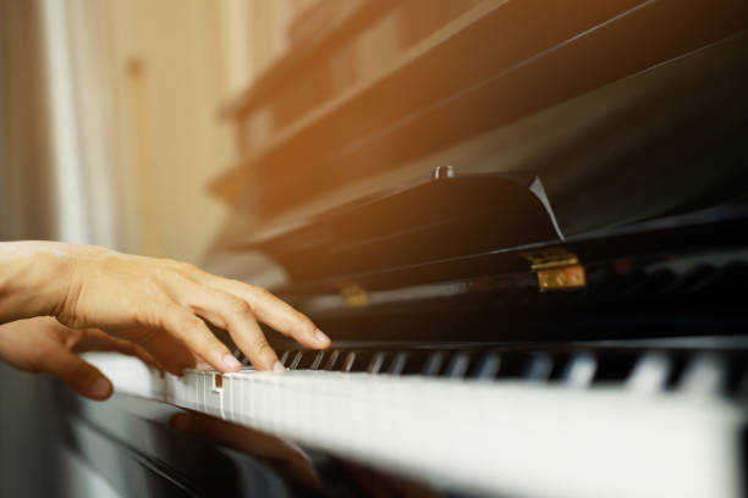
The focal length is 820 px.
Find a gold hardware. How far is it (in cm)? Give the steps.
Position in the image: (556, 269)
Endpoints: (522, 254), (586, 281)
Apparent span = sqrt((586 - 522)**2 + (281 - 254)**2) = 69 px
Physical span ~ 5.5 cm
Distance = focal length * physical span / apparent span = 820 * 5.5 / 69 = 65.4 cm
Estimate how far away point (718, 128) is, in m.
0.63
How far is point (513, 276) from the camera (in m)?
0.68
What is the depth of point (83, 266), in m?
0.70
